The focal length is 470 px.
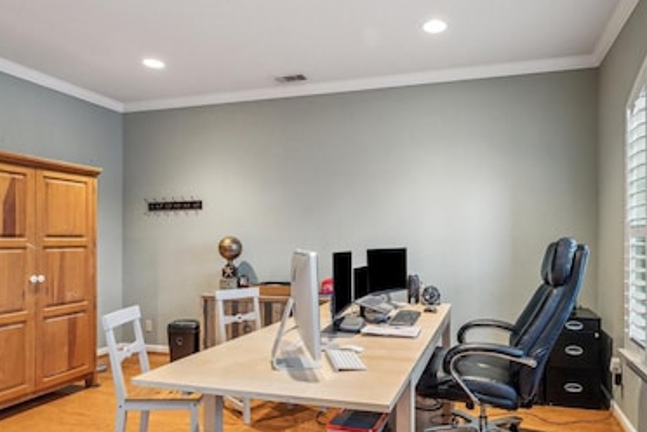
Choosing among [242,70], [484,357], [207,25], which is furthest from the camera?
[242,70]

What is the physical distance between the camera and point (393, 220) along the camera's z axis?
4.35m

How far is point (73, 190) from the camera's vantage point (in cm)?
411

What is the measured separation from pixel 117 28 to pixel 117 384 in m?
2.46

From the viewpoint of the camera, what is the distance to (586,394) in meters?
3.22

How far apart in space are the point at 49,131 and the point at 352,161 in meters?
2.82

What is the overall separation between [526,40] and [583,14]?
1.58 ft

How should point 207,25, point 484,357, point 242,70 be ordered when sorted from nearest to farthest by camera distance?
1. point 484,357
2. point 207,25
3. point 242,70

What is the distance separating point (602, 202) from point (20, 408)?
480 centimetres

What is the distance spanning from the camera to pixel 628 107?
2.81 metres

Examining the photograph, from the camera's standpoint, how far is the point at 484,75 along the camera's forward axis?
4061 millimetres

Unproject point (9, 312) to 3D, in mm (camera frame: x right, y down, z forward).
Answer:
(-2229, 705, 3573)

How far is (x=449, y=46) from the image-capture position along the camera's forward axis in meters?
3.63

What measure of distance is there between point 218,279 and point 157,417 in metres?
1.74

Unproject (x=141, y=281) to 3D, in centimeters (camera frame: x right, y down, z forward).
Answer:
(-196, 73, 533)

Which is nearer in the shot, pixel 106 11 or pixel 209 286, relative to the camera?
pixel 106 11

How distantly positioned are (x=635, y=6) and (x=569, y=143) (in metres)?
1.28

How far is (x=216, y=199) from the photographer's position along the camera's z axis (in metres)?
5.04

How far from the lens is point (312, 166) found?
4688 mm

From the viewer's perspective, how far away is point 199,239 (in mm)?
5105

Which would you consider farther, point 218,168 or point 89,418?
point 218,168

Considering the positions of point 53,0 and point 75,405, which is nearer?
point 53,0

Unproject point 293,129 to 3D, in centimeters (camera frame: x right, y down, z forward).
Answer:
(-27, -85, 477)
